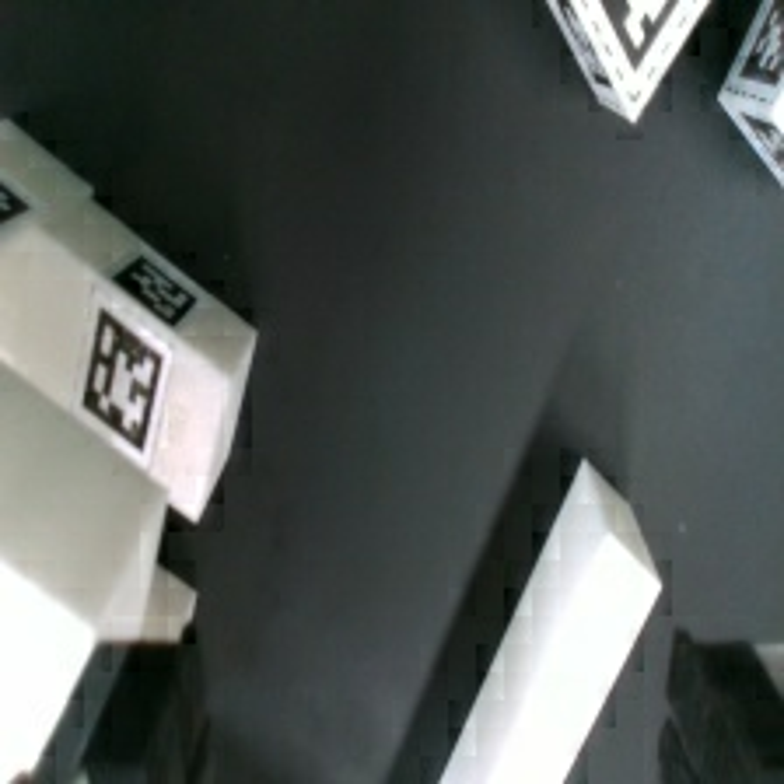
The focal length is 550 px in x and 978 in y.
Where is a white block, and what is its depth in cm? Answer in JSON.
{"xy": [593, 582], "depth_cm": 17.7}
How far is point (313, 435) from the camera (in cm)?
20.4
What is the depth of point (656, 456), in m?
0.199
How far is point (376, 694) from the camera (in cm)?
22.6
